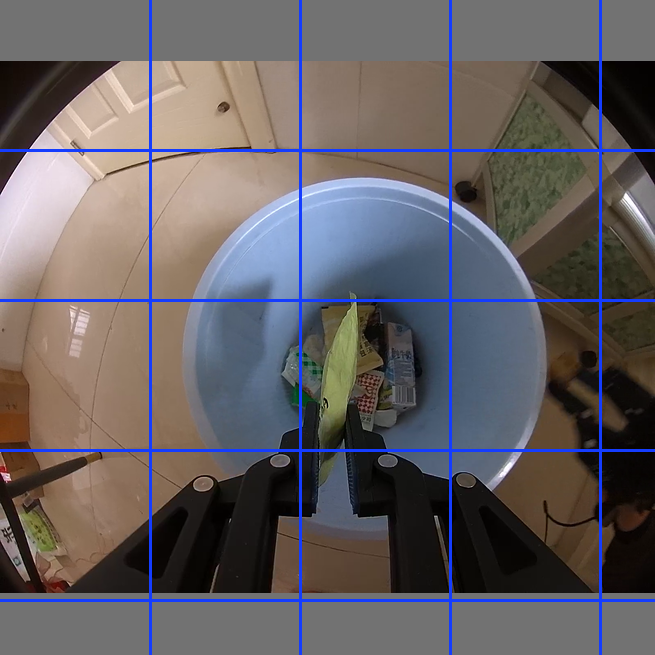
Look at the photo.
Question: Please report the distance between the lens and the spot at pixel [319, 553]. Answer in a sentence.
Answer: From where the picture was taken, the spot at pixel [319, 553] is about 313 mm away.

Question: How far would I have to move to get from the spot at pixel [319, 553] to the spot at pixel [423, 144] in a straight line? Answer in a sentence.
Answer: The 3D distance between the spot at pixel [319, 553] and the spot at pixel [423, 144] comes to 755 mm.

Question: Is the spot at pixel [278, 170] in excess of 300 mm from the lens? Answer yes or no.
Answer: yes

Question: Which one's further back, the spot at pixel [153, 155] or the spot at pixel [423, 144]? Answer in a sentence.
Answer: Measured from the camera, the farther of the spot at pixel [153, 155] and the spot at pixel [423, 144] is the spot at pixel [153, 155].

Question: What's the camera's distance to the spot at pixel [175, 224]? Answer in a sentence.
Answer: From the look of it, the spot at pixel [175, 224] is 428 mm from the camera.

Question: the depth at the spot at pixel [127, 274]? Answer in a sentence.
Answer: In this image, the depth of the spot at pixel [127, 274] is roughly 417 mm.

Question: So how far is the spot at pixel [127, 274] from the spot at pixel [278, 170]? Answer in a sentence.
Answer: The actual distance between the spot at pixel [127, 274] and the spot at pixel [278, 170] is close to 385 mm.

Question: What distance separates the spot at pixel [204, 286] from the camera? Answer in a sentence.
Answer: The distance from the camera to the spot at pixel [204, 286] is 155 mm.

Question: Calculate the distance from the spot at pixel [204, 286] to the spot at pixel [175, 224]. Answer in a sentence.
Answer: The distance of the spot at pixel [204, 286] from the spot at pixel [175, 224] is about 418 mm.

